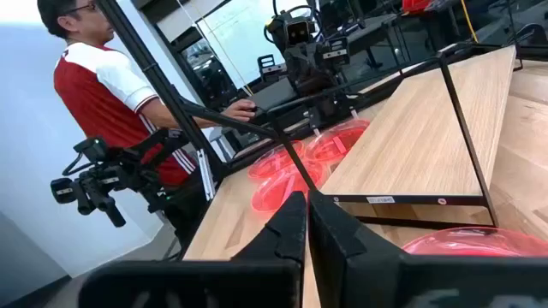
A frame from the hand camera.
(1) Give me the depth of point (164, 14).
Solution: Somewhere near 9.7 feet.
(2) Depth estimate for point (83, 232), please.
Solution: Depth: 8.5 feet.
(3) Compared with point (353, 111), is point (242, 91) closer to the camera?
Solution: no
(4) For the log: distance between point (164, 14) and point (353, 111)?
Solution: About 9.9 feet apart.
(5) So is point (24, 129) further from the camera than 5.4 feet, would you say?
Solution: yes
